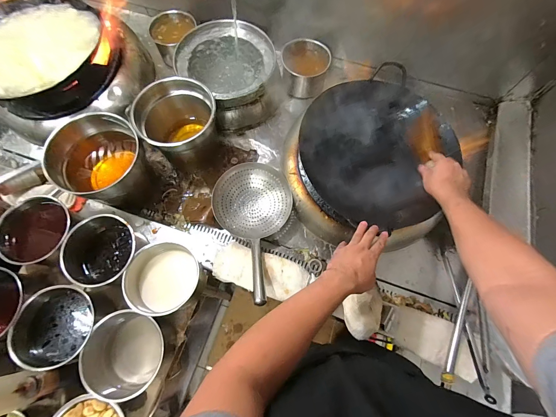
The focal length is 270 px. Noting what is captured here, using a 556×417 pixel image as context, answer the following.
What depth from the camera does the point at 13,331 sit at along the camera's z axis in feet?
1.935

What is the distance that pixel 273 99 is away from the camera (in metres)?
0.941

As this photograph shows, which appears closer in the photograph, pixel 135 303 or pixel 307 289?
pixel 307 289

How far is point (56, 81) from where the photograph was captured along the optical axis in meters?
0.794

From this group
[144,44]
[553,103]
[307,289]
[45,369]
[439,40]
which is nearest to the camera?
[307,289]

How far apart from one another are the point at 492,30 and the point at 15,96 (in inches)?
53.56

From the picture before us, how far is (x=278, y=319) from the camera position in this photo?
41.1 centimetres

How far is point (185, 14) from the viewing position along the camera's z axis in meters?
0.972

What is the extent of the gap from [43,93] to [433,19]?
1200mm

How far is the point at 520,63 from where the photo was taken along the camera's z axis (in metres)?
0.799

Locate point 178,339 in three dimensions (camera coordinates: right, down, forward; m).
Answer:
(-0.249, 0.327, 0.683)

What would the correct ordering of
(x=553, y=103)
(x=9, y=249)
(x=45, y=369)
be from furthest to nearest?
(x=553, y=103) → (x=9, y=249) → (x=45, y=369)

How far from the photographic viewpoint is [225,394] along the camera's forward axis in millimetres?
316

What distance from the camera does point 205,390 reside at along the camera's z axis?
322mm

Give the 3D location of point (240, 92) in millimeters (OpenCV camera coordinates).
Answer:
(-114, -358, 846)

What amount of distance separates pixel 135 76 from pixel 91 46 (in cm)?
13.5

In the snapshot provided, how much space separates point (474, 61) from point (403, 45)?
9.06 inches

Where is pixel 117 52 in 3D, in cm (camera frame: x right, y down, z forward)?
(-51.7, -50.2, 88.4)

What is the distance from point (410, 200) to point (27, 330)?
94.2cm

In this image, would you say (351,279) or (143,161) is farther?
(143,161)

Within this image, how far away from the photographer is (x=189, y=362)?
1.122 meters

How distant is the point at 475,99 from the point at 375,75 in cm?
43.0

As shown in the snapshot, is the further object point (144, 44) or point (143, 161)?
point (144, 44)
